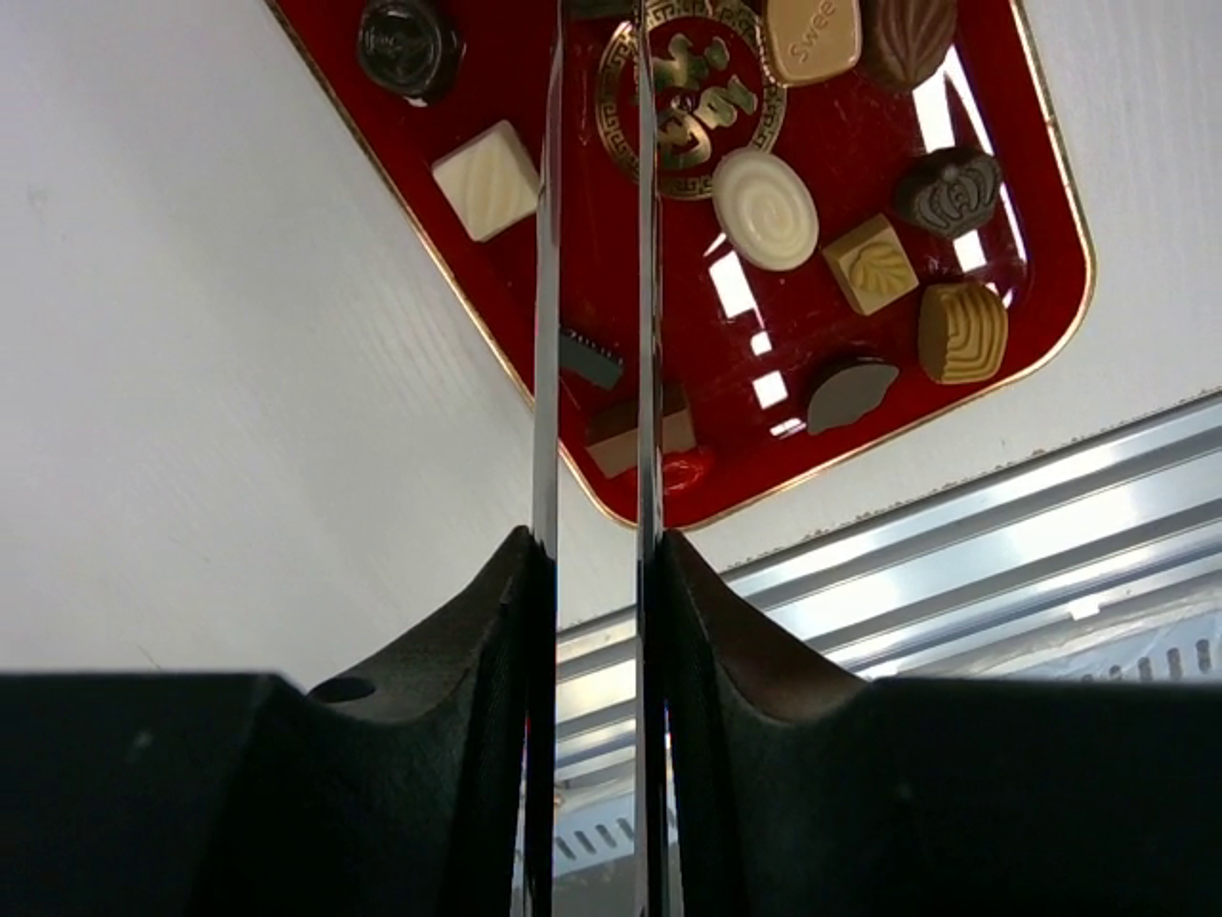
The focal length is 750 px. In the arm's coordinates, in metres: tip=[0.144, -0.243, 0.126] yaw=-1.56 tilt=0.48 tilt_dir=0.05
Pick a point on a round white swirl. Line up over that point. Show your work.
Round white swirl: at (760, 199)
Spot straight below the gripper: (605, 390)
Gap right in the image ≈ 0.045 m
Gap up in the image ≈ 0.062 m
Image right, in the arm's axes = (cos(yaw), sin(yaw)) = (cos(-1.56), sin(-1.56)) = (0.011, -1.000)
Image up, in the arm's axes = (-sin(yaw), cos(yaw)) = (1.000, 0.011)
Move = gap right · image right + gap up · image up = 0.045 · (0.011, -1.000) + 0.062 · (1.000, 0.011) = (0.062, -0.044) m
New position = tip + move = (0.144, -0.243) + (0.062, -0.044) = (0.206, -0.287) m
Length of the move = √(0.062² + (-0.044)²) = 0.076 m
Lined up already (within 0.02 m)? 0.076 ≥ 0.02, so no
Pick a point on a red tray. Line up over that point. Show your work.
Red tray: at (850, 138)
Spot straight below the gripper: (605, 390)
Gap right in the image ≈ 0.071 m
Gap up in the image ≈ 0.078 m
Image right, in the arm's axes = (cos(yaw), sin(yaw)) = (cos(-1.56), sin(-1.56)) = (0.011, -1.000)
Image up, in the arm's axes = (-sin(yaw), cos(yaw)) = (1.000, 0.011)
Move = gap right · image right + gap up · image up = 0.071 · (0.011, -1.000) + 0.078 · (1.000, 0.011) = (0.079, -0.070) m
New position = tip + move = (0.144, -0.243) + (0.079, -0.070) = (0.223, -0.313) m
Length of the move = √(0.079² + (-0.070)²) = 0.106 m
Lined up already (within 0.02 m)? 0.106 ≥ 0.02, so no
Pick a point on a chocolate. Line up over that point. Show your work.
Chocolate: at (948, 195)
Spot straight below the gripper: (605, 390)
Gap right in the image ≈ 0.097 m
Gap up in the image ≈ 0.063 m
Image right, in the arm's axes = (cos(yaw), sin(yaw)) = (cos(-1.56), sin(-1.56)) = (0.011, -1.000)
Image up, in the arm's axes = (-sin(yaw), cos(yaw)) = (1.000, 0.011)
Move = gap right · image right + gap up · image up = 0.097 · (0.011, -1.000) + 0.063 · (1.000, 0.011) = (0.064, -0.096) m
New position = tip + move = (0.144, -0.243) + (0.064, -0.096) = (0.208, -0.339) m
Length of the move = √(0.064² + (-0.096)²) = 0.115 m
Lined up already (within 0.02 m)? 0.115 ≥ 0.02, so no
